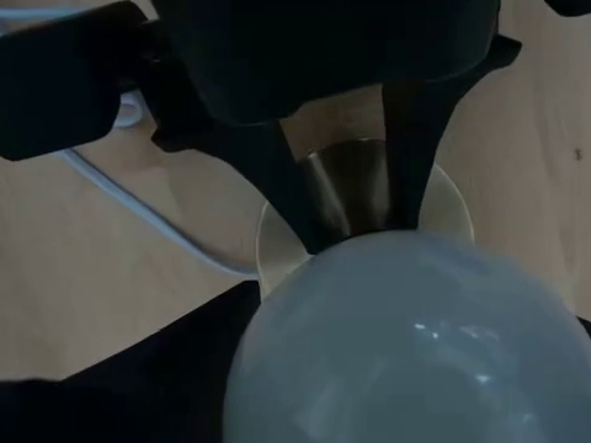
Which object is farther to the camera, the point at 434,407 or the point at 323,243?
the point at 323,243

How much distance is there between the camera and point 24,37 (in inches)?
3.94

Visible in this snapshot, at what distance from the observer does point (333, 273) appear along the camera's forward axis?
7.4cm

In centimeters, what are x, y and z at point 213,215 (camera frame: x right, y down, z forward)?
(-3.8, -0.3, 19.3)

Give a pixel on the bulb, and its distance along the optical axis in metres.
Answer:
[420,339], 0.061 metres

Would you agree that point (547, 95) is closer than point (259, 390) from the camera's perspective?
No

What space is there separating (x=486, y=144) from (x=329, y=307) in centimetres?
14.1

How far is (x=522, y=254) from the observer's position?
17.9 centimetres

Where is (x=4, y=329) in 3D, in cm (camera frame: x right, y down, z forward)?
(-14.5, 5.4, 21.2)

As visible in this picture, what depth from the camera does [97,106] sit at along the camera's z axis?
0.103m

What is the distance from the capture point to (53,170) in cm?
19.7

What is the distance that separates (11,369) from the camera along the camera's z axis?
0.215m

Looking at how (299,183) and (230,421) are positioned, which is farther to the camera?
(299,183)

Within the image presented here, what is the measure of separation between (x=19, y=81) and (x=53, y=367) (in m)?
0.164

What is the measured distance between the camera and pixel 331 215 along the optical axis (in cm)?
16.3

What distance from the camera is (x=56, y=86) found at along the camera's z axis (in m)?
0.102

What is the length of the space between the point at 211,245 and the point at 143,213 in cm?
3.5

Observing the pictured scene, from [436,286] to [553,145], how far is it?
0.146m
